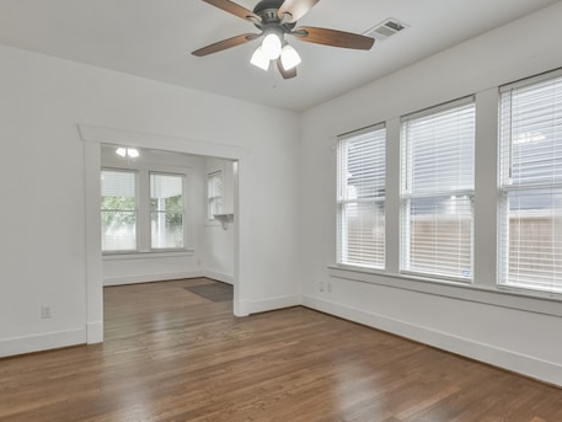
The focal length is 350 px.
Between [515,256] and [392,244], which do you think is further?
[392,244]

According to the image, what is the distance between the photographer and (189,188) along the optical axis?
7761mm

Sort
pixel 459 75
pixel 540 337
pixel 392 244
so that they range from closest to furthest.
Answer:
pixel 540 337, pixel 459 75, pixel 392 244

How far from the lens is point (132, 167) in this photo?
23.5 feet

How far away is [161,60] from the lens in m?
3.55

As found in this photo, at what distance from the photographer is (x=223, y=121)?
4493 millimetres

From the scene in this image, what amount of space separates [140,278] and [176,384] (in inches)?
194

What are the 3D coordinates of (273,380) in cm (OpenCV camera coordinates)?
(-5, 134, 265)

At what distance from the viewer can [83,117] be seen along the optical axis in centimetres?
363

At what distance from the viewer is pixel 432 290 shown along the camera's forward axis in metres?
3.35

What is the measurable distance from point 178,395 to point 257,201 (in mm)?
2778

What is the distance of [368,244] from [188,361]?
2.37m

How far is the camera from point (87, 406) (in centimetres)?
231

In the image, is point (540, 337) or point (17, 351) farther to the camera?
point (17, 351)

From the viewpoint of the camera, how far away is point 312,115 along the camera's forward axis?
4977 mm

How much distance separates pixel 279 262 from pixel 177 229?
3.58m

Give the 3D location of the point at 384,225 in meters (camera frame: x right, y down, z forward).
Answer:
(1.20, 0.18, 3.94)

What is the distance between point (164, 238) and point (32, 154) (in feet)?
14.1

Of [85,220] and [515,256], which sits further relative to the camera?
[85,220]

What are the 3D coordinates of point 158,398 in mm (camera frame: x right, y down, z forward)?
(-868, 1328, 2406)

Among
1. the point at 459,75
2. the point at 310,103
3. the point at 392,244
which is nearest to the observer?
the point at 459,75

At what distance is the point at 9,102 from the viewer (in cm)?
331

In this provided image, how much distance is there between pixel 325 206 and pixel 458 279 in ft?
6.58
